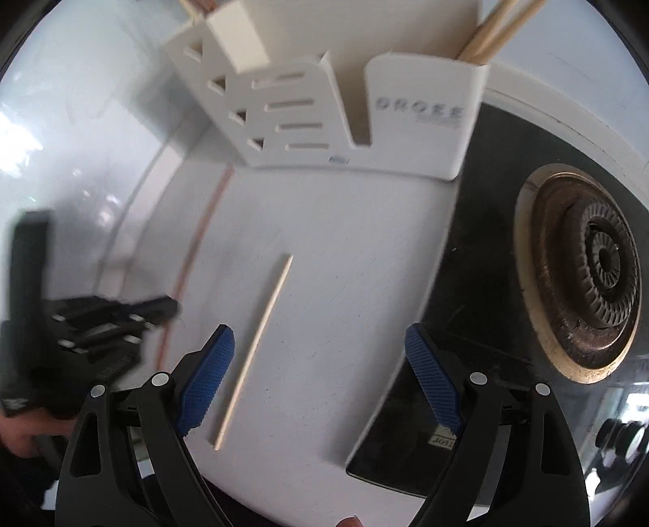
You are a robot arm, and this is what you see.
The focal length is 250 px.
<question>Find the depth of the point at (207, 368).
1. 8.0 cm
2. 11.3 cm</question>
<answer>1. 8.0 cm</answer>
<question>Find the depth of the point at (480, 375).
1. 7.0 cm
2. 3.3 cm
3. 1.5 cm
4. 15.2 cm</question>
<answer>1. 7.0 cm</answer>
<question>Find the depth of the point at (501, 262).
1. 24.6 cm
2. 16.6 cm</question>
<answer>2. 16.6 cm</answer>
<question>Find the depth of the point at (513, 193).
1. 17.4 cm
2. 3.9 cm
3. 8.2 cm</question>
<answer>1. 17.4 cm</answer>
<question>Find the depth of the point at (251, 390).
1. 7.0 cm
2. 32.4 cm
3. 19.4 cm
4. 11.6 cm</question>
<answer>3. 19.4 cm</answer>
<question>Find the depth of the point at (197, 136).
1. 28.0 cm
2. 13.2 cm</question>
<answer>1. 28.0 cm</answer>
